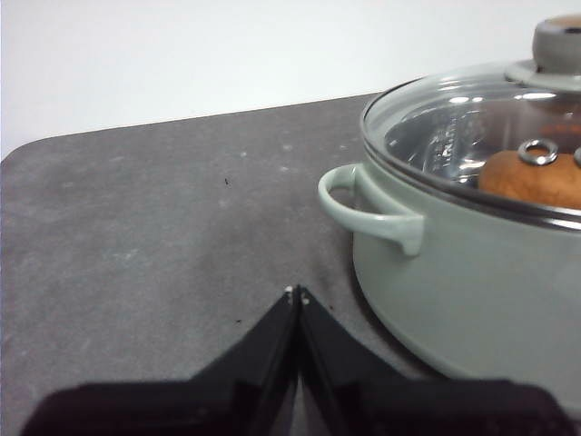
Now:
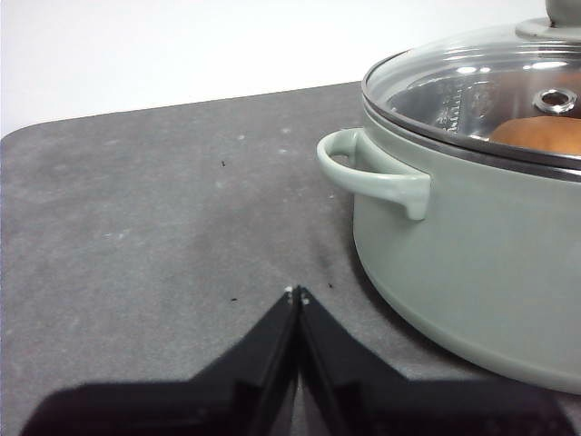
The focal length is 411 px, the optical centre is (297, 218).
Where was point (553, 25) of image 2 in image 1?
[539, 71]
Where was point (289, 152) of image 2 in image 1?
[290, 169]
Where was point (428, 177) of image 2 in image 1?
[422, 218]
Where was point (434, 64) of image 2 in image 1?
[429, 95]
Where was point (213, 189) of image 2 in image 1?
[217, 208]
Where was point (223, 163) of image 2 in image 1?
[226, 181]
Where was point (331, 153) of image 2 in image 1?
[331, 188]
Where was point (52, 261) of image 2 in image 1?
[62, 281]
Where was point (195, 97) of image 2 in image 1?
[198, 112]
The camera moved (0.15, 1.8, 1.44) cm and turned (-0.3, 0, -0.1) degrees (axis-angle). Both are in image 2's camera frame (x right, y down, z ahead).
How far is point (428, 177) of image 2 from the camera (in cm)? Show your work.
Match in image 1: (422, 218)
Lens distortion: small
Corrected for the turn = (422, 218) rotated by (0.3, 0, 0.1) degrees = (422, 216)
Parallax in y = 216 - 177 = 39 px
Pixels from centre = 216 - 218 = -2 px
Depth = (focal length * move down - pixels from centre * move ahead) / parallax = (411 * 1.8 - (-2) * 1.44) / 39 = (739.8 - (-2.88)) / 39 = 742.68 / 39 = 19.0 cm
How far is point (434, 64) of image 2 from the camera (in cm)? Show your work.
Match in image 1: (429, 95)
Lens distortion: small
Corrected for the turn = (429, 95) rotated by (0.3, 0, 0.1) degrees = (429, 93)
Parallax in y = 93 - 64 = 29 px
Pixels from centre = 93 - 218 = -125 px
Depth = (focal length * move down - pixels from centre * move ahead) / parallax = (411 * 1.8 - (-125) * 1.44) / 29 = (739.8 - (-180)) / 29 = 919.8 / 29 = 31.7 cm
